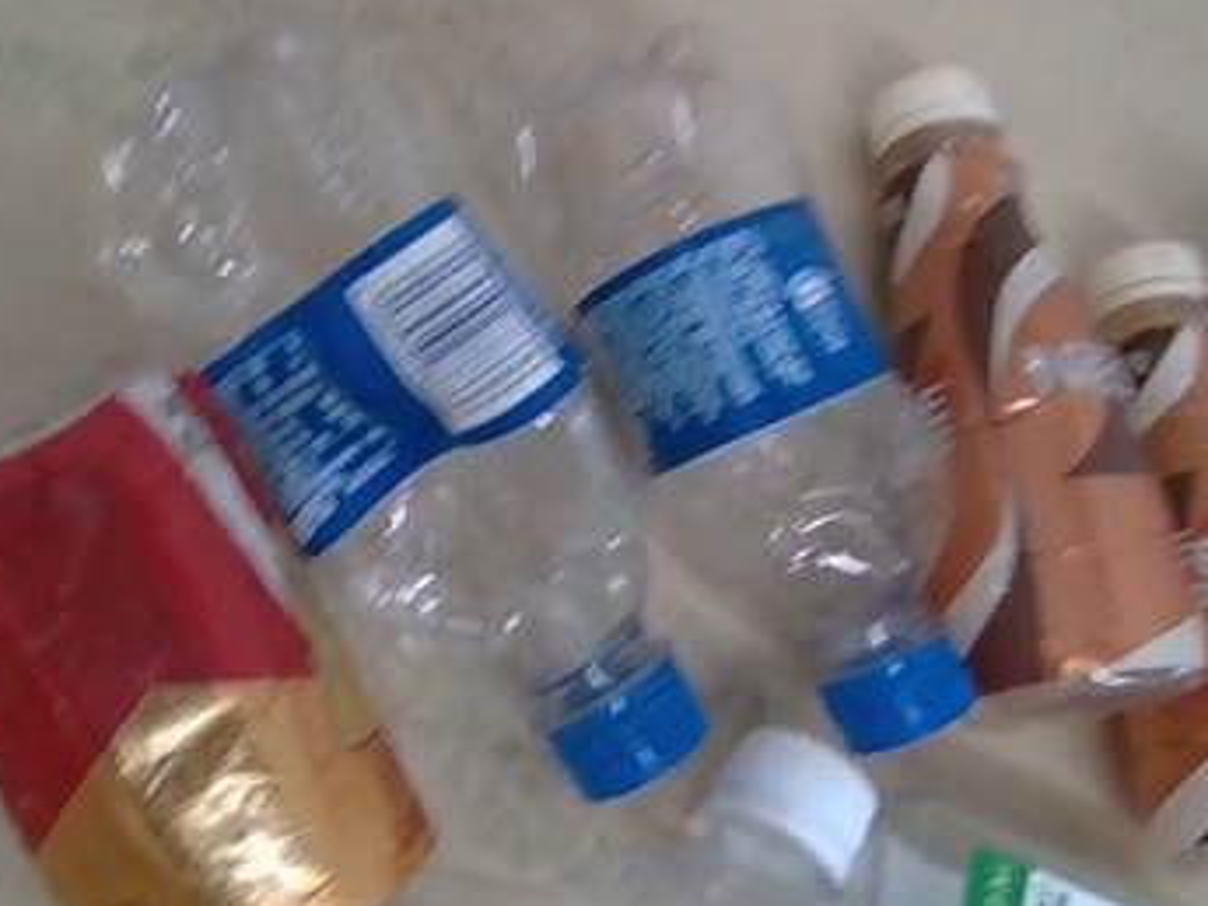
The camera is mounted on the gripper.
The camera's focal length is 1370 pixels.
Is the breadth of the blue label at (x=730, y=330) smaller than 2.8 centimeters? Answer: no
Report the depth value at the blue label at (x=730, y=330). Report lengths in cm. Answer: 27.3 centimeters
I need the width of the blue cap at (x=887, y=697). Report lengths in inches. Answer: 0.8 inches
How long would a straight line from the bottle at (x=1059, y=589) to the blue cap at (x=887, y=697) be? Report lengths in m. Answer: 0.045 meters
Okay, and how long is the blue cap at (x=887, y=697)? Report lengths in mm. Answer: 29 millimeters
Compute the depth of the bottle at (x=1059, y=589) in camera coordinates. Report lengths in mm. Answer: 290 millimeters
